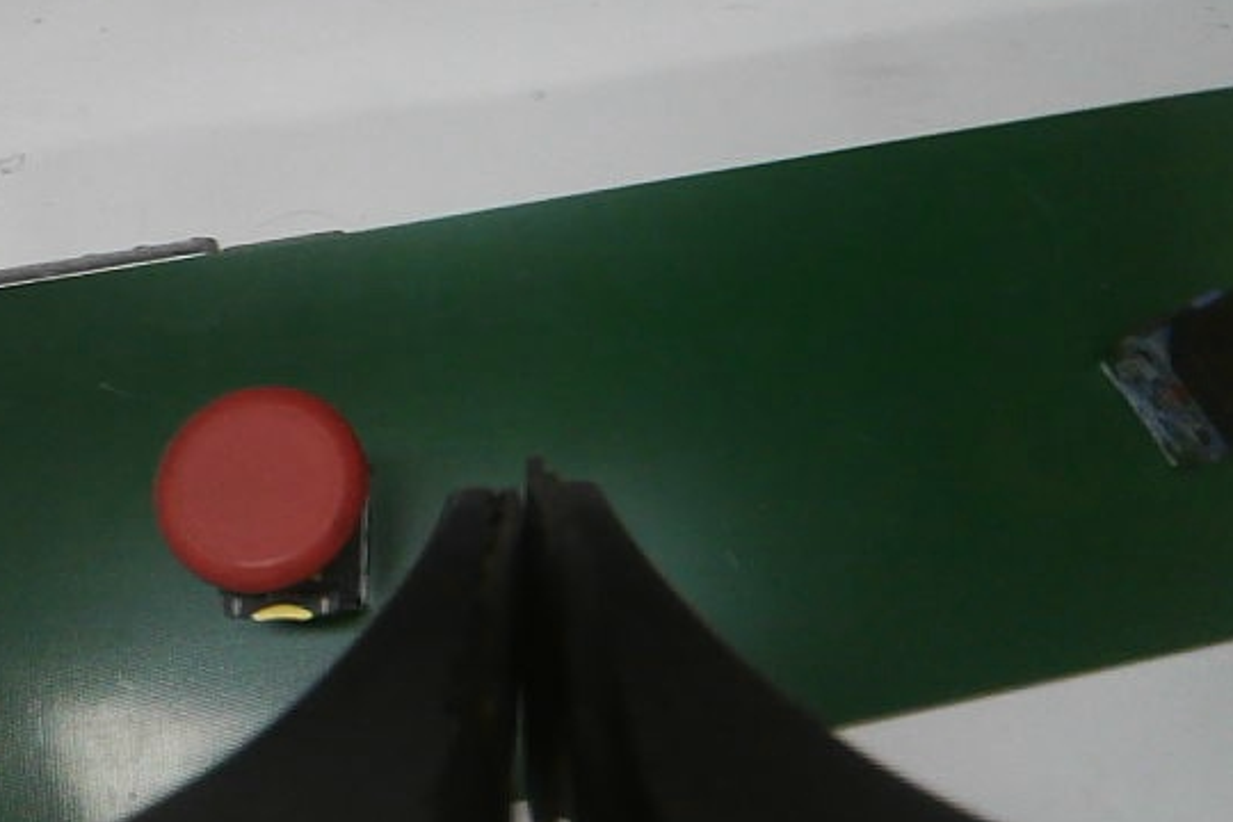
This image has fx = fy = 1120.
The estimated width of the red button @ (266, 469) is 3.9 centimetres.
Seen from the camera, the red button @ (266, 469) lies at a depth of 21.3 centimetres.
